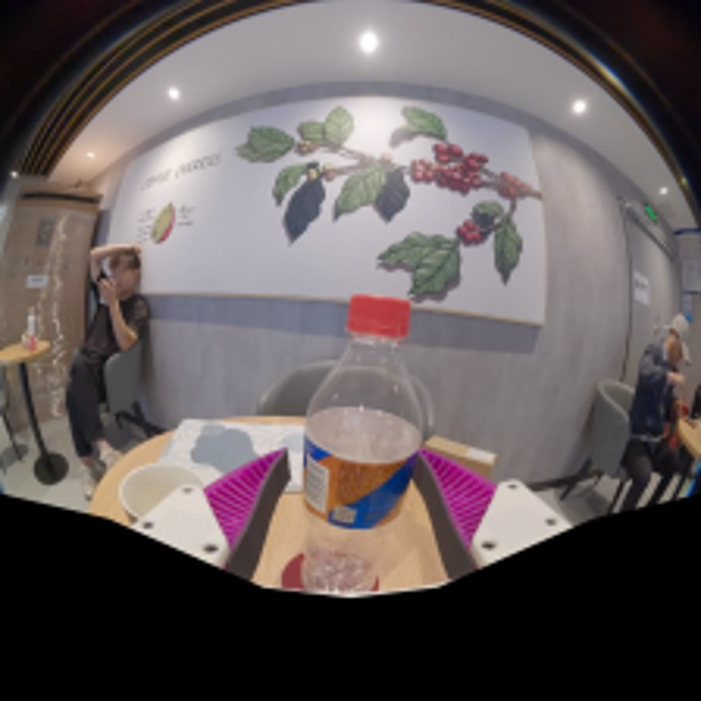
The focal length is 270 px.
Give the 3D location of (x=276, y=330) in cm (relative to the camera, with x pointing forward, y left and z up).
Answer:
(130.7, 36.1, 9.5)

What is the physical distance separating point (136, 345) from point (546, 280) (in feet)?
7.659

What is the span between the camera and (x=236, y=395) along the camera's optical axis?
1399mm

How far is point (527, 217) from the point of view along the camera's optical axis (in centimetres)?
103.6

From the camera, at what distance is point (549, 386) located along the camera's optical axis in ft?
3.831

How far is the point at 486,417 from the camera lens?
123.5cm

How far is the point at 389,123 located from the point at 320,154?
0.410 meters

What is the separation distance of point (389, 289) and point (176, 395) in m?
1.427

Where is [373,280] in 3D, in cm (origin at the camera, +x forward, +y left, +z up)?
(118.5, -10.3, 30.7)

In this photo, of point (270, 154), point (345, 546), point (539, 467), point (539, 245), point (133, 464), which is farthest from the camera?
point (539, 467)

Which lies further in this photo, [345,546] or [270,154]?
[270,154]

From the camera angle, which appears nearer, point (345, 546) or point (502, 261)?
point (345, 546)

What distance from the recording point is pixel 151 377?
1.490 metres

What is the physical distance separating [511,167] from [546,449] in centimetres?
158.8

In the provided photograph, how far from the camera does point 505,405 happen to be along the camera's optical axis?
47.75 inches

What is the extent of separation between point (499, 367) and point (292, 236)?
3.847 feet

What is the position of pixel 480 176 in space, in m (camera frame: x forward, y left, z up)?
(1.035, -0.639, 0.852)

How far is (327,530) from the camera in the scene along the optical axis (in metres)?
0.128

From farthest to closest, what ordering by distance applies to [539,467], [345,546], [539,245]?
[539,467] → [539,245] → [345,546]

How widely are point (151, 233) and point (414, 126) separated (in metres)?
1.703

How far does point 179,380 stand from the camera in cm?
144.9

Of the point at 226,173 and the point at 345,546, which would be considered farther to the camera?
the point at 226,173

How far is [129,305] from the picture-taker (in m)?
1.340
